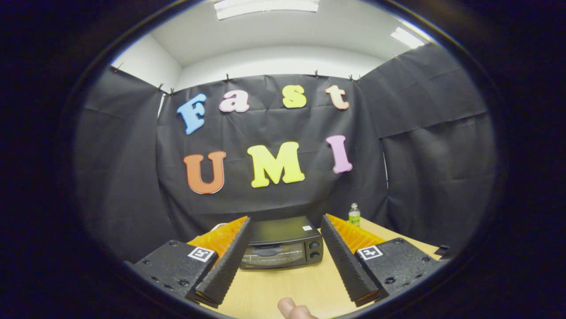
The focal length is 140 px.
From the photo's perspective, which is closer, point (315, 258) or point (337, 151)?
point (315, 258)

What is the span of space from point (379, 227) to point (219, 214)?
3.107ft

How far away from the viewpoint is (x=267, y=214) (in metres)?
0.816

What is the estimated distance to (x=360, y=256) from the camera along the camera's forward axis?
2.36 inches

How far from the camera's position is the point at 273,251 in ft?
1.236

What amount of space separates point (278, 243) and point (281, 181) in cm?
51.9

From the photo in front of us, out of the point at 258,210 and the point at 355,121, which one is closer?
the point at 258,210

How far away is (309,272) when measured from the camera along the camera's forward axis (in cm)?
37.8

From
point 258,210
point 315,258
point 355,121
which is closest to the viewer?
point 315,258

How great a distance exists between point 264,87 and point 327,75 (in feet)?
2.323

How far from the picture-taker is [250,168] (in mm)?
886

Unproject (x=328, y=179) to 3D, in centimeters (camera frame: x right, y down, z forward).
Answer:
(27.0, 10.7, 91.3)

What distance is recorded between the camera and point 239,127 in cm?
93.7

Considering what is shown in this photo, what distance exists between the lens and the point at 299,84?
1099 millimetres

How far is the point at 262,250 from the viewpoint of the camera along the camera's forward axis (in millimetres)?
382

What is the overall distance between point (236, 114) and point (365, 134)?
1025 millimetres

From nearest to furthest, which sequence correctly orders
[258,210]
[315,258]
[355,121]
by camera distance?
1. [315,258]
2. [258,210]
3. [355,121]

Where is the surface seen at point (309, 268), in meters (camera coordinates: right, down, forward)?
(0.086, 0.441, 0.404)

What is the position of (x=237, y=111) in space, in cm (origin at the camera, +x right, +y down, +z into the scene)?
(-36.2, -45.4, 95.8)

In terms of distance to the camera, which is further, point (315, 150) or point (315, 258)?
point (315, 150)

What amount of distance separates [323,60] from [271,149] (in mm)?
1391

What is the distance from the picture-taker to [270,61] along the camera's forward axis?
1124mm

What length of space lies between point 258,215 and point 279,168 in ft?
1.188
